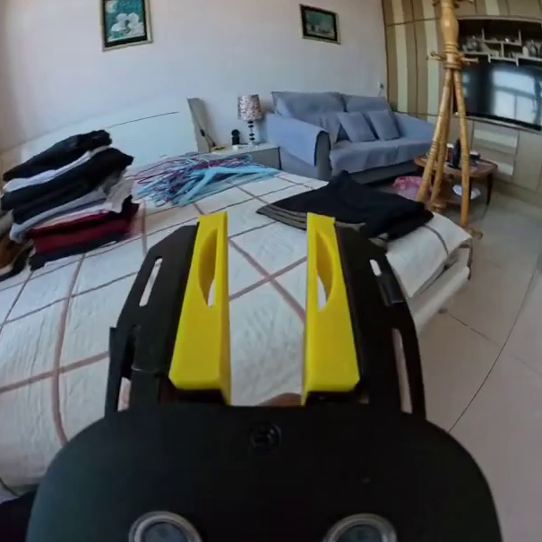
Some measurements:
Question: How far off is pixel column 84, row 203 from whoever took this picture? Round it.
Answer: 51 centimetres.

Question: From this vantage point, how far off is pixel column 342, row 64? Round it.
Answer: 235 centimetres.

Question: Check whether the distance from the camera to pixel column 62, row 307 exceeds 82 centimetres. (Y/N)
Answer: N.

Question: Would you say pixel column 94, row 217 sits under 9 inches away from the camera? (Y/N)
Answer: N.

